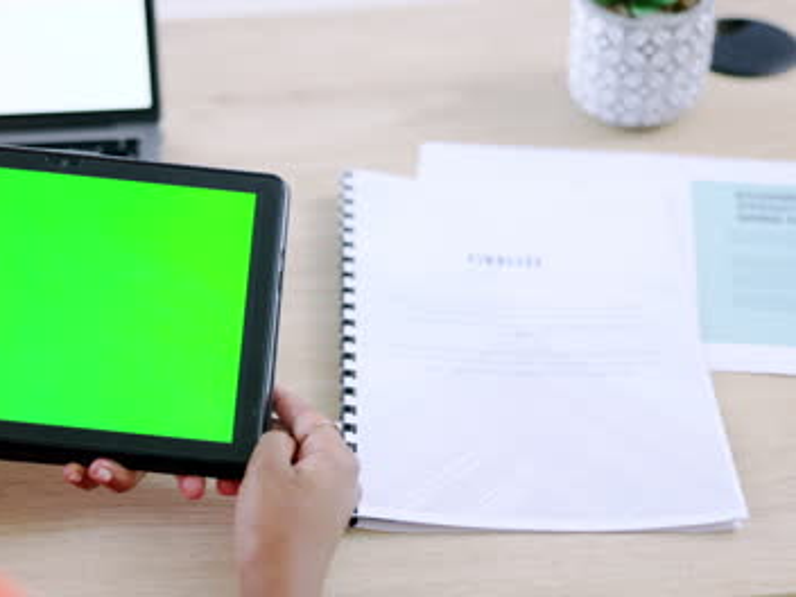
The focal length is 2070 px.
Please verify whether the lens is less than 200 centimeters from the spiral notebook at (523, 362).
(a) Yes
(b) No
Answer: (a)
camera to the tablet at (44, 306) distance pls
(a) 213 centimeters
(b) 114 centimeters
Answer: (b)
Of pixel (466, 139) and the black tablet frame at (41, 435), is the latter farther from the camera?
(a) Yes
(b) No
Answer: (b)
